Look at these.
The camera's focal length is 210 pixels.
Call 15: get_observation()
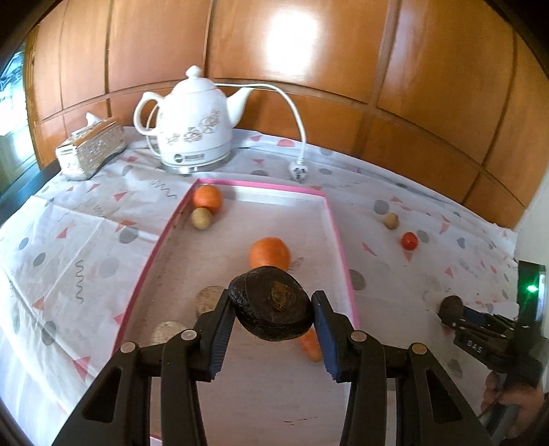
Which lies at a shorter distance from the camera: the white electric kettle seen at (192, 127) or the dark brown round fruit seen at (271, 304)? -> The dark brown round fruit sits closer.
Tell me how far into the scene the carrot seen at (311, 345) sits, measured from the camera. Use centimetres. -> I'd say 14.8 centimeters.
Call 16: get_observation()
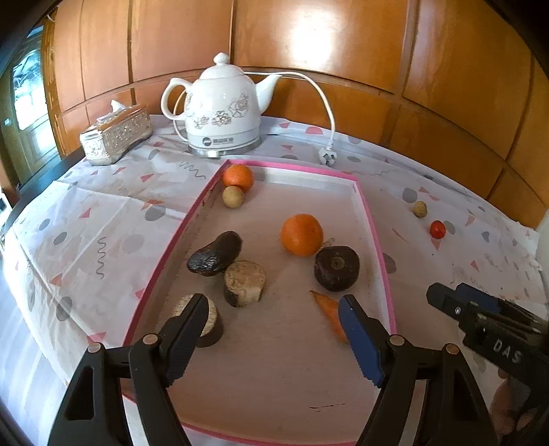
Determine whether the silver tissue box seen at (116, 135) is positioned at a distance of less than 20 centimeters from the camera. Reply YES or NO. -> NO
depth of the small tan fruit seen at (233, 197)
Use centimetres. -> The small tan fruit seen at (233, 197) sits about 23.2 centimeters away.
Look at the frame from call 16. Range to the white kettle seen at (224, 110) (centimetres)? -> Roughly 29.1 centimeters from the viewpoint.
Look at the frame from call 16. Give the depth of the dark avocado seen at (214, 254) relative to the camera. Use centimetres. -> About 15.5 centimeters.
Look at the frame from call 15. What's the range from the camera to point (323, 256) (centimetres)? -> Estimated at 23.9 centimeters.
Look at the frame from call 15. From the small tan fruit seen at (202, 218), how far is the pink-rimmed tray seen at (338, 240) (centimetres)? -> Just about 15.5 centimeters.
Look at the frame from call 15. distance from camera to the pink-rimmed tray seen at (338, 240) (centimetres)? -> About 22.2 centimeters.
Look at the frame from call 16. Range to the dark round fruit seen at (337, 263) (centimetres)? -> 17.2 centimeters.
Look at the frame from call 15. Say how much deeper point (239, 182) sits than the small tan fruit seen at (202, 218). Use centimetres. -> 5.0 centimeters farther.
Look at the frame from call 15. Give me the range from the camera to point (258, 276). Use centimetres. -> Estimated at 11.1 centimeters.
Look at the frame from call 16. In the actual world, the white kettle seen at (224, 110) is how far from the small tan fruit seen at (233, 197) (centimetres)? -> roughly 17.5 centimeters
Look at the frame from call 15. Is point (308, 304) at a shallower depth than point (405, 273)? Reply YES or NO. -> YES
